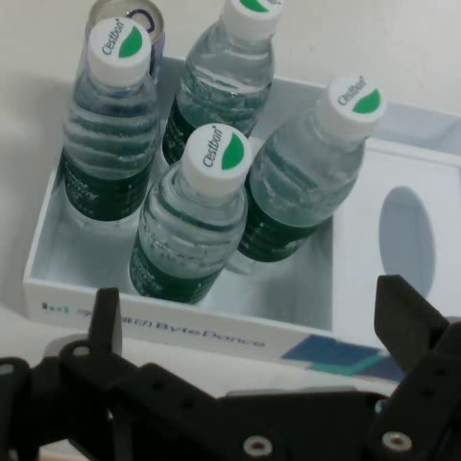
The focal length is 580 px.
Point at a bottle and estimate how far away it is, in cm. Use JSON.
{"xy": [195, 208], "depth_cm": 28.9}
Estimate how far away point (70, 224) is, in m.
0.443
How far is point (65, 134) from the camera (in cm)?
34.6
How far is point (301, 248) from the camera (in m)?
0.437
